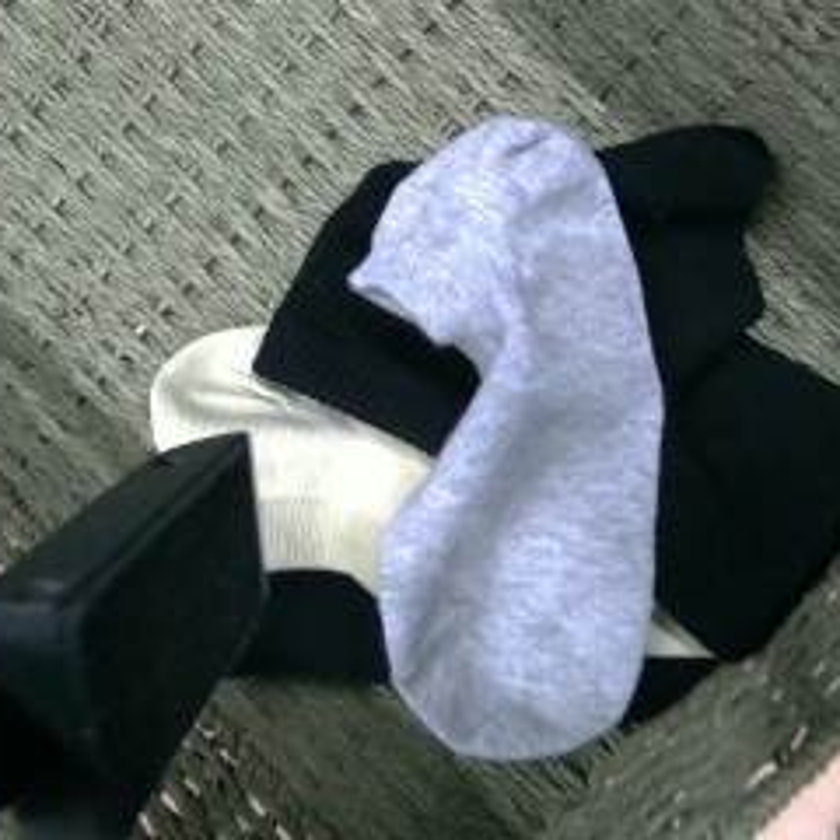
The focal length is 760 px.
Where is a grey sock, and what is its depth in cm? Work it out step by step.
Position in the image: (516, 551)
Endpoints: (486, 125), (544, 755)
Span in the image = √((544 − 486)² + (755 − 125)²) = 633 px
Real span ≈ 14.6 cm
Distance = focal length × real span / span in the image = 760 × 14.6 / 633 = 17.5 cm
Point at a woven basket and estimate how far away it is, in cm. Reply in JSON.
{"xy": [68, 166], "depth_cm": 22.6}
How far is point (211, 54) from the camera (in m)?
0.222
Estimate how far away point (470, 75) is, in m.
0.217
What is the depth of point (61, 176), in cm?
22.5
